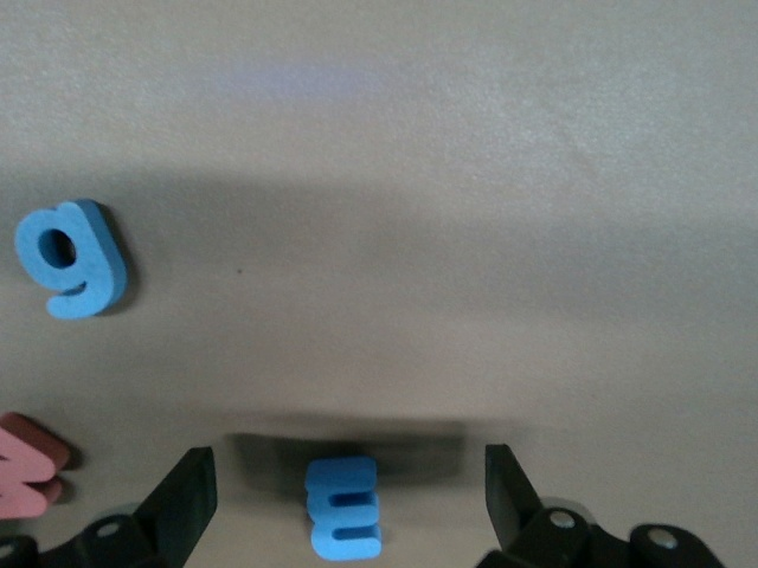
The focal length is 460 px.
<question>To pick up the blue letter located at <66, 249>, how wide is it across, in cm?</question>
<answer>2.5 cm</answer>
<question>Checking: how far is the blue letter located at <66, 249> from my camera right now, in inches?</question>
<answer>5.4 in</answer>
